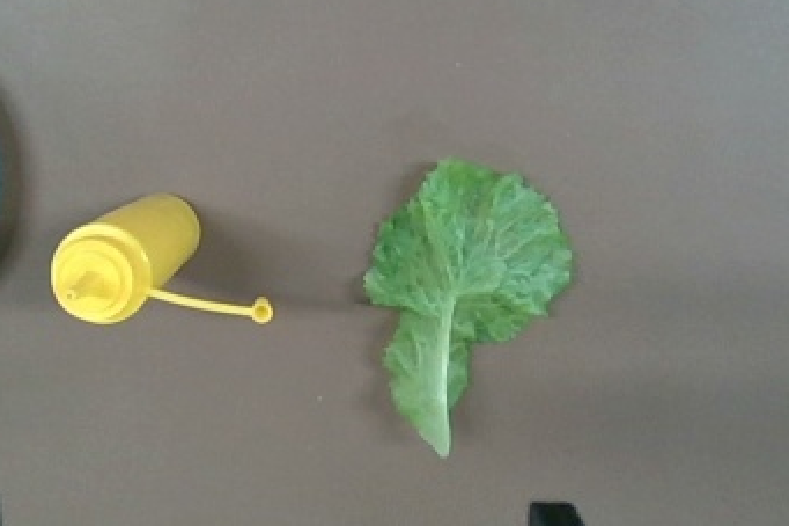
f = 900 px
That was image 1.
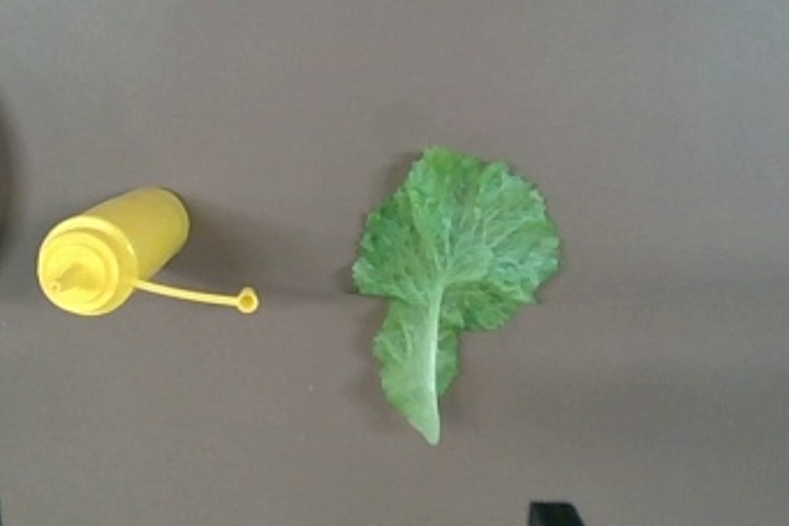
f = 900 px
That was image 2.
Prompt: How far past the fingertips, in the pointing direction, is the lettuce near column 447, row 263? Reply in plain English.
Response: Around 37.2 cm forward.

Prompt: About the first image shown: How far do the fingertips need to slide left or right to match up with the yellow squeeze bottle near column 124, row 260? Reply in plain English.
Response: Something like 8.2 cm to the left.

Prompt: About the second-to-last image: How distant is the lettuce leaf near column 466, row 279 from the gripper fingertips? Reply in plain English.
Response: 38.1 cm from the fingertips.

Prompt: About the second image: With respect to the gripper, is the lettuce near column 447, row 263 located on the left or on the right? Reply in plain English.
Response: That's right.

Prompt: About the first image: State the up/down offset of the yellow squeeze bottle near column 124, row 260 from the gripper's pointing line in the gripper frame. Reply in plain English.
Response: The yellow squeeze bottle near column 124, row 260 is 0.2 cm up.

